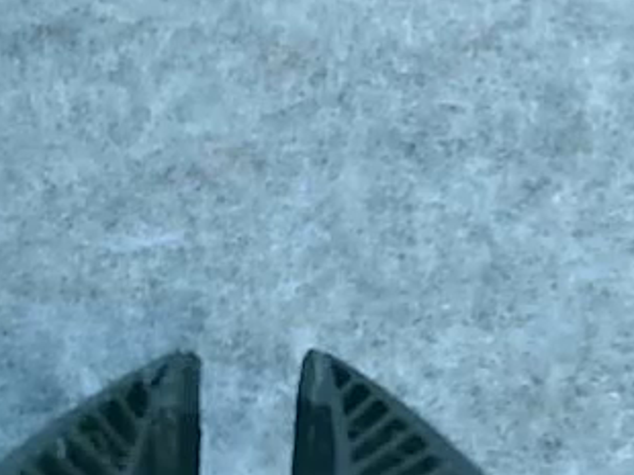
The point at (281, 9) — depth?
From where the picture was taken, the point at (281, 9) is about 17.6 cm away.
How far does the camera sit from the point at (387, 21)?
From the lens, the point at (387, 21) is about 17.8 cm away.
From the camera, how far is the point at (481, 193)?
Seen from the camera, the point at (481, 193) lies at a depth of 17.0 cm.
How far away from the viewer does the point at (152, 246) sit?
The depth of the point at (152, 246) is 16.1 cm.
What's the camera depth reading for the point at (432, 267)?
The point at (432, 267) has a depth from the camera of 16.6 cm.
